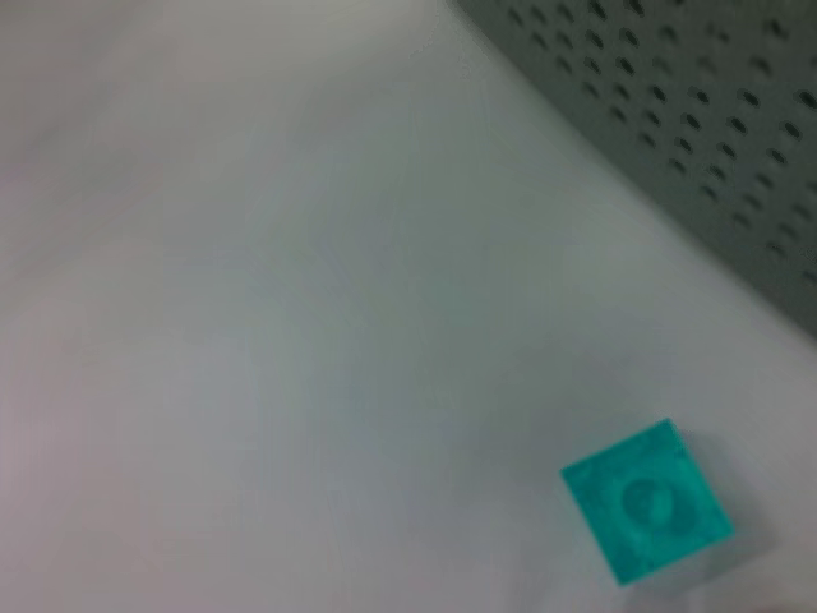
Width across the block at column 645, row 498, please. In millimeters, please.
Somewhere near 32 mm.
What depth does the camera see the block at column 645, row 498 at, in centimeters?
I'd estimate 20.6 cm.
